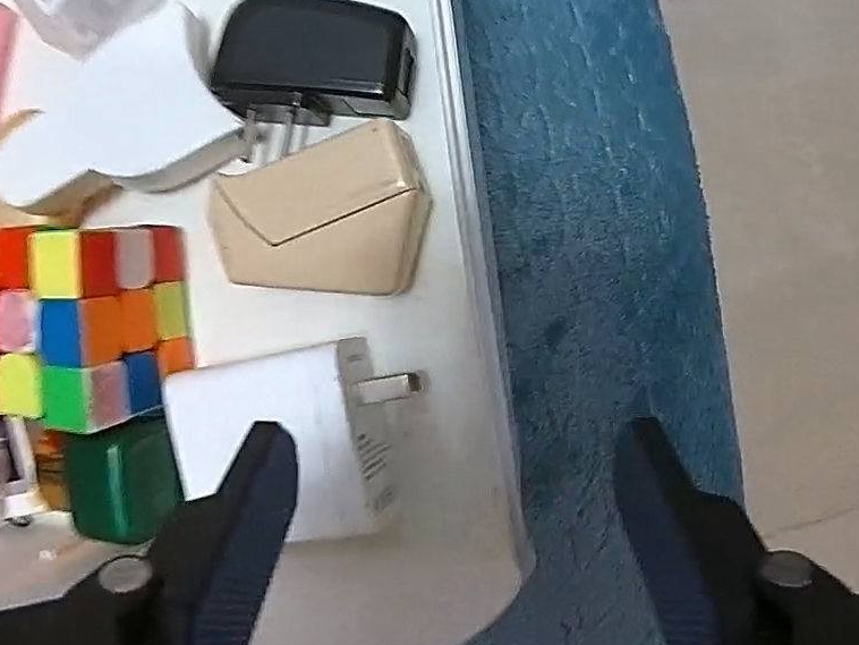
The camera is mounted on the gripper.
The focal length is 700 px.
> A tray lid slides in from the camera's right side. Which is hidden last: the white plug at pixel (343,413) or the colourful puzzle cube at pixel (73,264)?
the colourful puzzle cube
> Hauling the white plug over to the colourful puzzle cube at pixel (73,264), which side of the white plug is the leading side, left or right?
left
